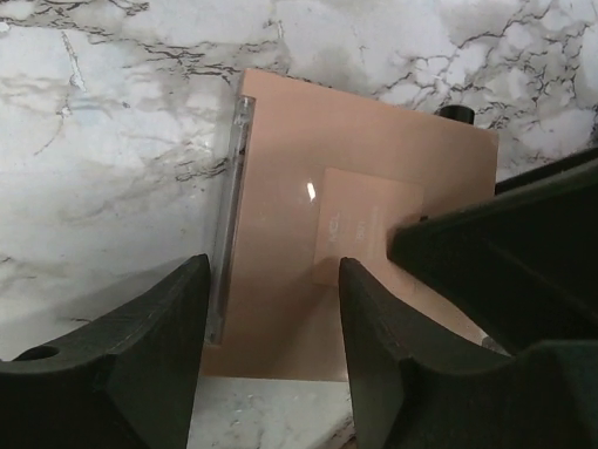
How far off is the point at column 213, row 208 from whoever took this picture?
15.7 centimetres
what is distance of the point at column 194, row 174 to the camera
15.3 centimetres
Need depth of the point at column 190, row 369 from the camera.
12.1 centimetres
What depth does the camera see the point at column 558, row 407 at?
3.2 centimetres
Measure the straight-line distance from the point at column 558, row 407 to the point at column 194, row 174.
13.6 centimetres
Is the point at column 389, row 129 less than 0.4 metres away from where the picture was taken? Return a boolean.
true
